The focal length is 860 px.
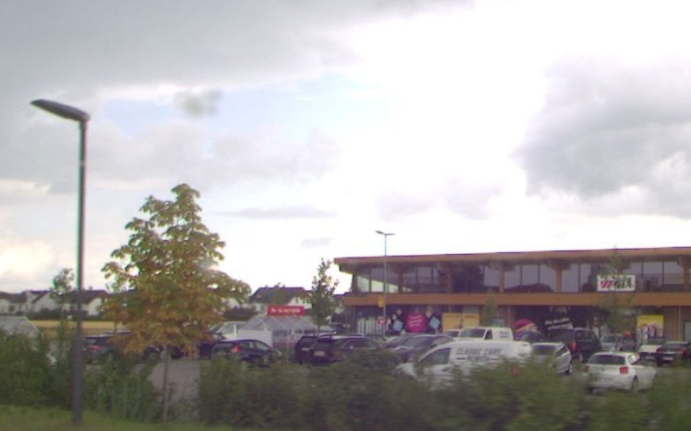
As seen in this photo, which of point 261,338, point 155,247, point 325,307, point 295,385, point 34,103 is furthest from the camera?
point 261,338

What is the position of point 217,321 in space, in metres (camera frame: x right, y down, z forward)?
(-2.76, 2.23, 18.89)

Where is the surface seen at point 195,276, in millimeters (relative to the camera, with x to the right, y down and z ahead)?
(-3384, 1362, 19829)

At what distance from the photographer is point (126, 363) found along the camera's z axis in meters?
18.8

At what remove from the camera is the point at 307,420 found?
15.0 m

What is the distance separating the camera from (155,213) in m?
19.1

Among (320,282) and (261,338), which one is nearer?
(320,282)

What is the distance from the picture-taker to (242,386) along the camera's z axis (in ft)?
46.8

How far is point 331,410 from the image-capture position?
40.6 feet

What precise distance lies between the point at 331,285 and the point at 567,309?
33491mm

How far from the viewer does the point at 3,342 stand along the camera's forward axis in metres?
18.4

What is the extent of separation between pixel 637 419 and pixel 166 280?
33.4 ft

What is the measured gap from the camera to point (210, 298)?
58.9ft

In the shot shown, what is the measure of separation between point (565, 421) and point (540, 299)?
60016 mm

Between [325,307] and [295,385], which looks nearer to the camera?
[295,385]

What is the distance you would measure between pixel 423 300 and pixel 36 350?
195ft

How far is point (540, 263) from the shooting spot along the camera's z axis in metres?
78.7

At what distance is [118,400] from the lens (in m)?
16.1

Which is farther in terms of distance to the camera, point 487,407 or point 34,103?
point 34,103

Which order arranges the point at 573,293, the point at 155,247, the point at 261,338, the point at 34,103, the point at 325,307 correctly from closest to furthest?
the point at 34,103 → the point at 155,247 → the point at 325,307 → the point at 261,338 → the point at 573,293

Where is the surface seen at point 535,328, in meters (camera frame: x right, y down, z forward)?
(15.96, 9.16, 70.73)

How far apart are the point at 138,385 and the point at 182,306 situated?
181cm

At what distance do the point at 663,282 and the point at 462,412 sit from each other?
65927 mm
